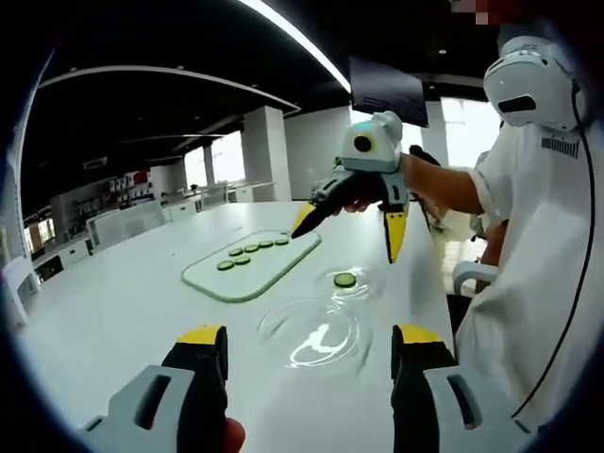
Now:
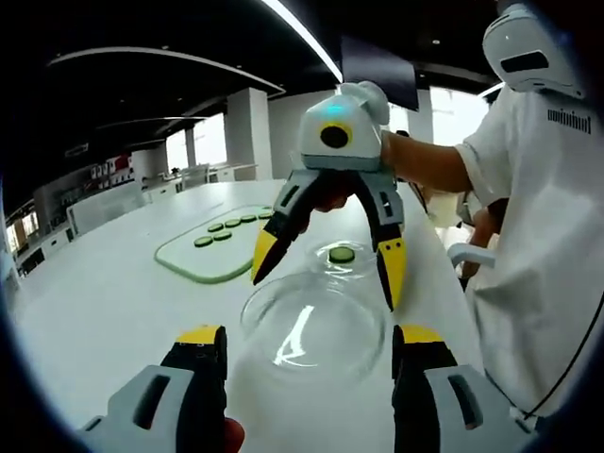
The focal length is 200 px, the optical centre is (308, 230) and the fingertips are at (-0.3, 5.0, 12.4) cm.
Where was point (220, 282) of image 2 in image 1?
[241, 302]
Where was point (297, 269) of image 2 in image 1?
[306, 293]
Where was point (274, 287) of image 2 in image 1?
[286, 308]
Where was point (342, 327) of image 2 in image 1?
[343, 344]
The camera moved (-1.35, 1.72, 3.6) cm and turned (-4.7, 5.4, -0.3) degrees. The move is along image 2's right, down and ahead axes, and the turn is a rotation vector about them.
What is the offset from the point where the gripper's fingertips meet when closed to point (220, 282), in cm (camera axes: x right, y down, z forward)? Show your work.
In image 1: (241, 302)
Lens distortion: small
Corrected for the turn = (241, 302) rotated by (4.7, -5.4, 0.3) degrees = (221, 286)
Shift in y = 286 − 282 = 4 px, too small to triangulate
Depth by eye ≈ 20.7 cm
Right of the camera ≈ -10.1 cm
Down from the camera ≈ 6.0 cm
Offset = (right, down, depth) − fingertips = (-10.1, 6.0, 20.7) − (-0.3, 5.0, 12.4) = (-9.8, 1.0, 8.3) cm
Would closing now pinch that exact spot? no
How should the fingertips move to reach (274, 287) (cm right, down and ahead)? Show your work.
In image 1: (286, 308)
Lens distortion: small
Corrected for the turn = (286, 308) rotated by (4.7, -5.4, 0.3) degrees = (267, 290)
Shift in x = 267 − 274 = -7 px, too small to triangulate
Depth by eye ≈ 20.0 cm
Right of the camera ≈ -3.6 cm
Down from the camera ≈ 5.9 cm
Offset = (right, down, depth) − fingertips = (-3.6, 5.9, 20.0) − (-0.3, 5.0, 12.4) = (-3.3, 0.9, 7.6) cm
Would closing now pinch that exact spot? no
